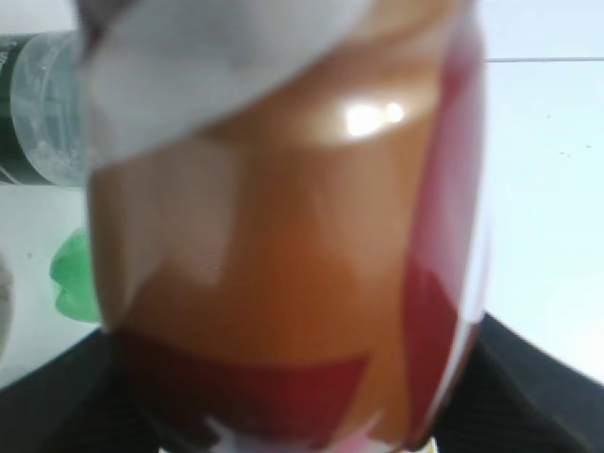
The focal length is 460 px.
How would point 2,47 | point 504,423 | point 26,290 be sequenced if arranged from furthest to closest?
1. point 26,290
2. point 2,47
3. point 504,423

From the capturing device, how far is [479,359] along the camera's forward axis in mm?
78

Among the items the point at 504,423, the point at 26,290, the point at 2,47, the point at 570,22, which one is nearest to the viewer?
the point at 504,423

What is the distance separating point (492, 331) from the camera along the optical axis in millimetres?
86

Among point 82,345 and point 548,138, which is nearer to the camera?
point 82,345

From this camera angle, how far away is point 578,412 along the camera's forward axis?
2.41 inches

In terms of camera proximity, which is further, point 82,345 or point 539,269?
point 539,269

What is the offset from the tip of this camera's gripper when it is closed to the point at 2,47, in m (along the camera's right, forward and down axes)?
(-0.101, 0.037, -0.080)

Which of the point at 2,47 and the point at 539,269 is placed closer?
the point at 2,47

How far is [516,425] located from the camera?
0.207 feet

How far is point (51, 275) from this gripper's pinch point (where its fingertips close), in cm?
22.4

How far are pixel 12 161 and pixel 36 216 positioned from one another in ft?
0.411

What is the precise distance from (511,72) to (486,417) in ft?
1.283

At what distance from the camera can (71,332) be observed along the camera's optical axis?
0.300 metres

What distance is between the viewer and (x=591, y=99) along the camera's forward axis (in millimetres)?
406

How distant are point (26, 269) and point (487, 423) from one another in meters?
0.268

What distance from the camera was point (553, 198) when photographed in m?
0.416

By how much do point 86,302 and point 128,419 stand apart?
22.9 centimetres

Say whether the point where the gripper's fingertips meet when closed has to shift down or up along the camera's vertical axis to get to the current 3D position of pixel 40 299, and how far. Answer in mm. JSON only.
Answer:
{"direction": "down", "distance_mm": 28}

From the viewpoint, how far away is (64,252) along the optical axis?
0.291 meters

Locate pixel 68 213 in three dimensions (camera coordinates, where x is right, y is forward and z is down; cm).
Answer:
(-15.2, 30.2, 0.3)

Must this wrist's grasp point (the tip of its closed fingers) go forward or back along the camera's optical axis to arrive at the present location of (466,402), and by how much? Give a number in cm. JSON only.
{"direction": "back", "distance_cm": 3.9}

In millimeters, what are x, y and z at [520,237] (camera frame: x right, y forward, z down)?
(195, 419, 25)

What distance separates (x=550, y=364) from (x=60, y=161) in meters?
0.162

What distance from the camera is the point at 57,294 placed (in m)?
0.287

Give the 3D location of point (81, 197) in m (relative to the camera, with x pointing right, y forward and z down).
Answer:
(-0.150, 0.315, -0.008)

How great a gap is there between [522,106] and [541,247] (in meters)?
0.128
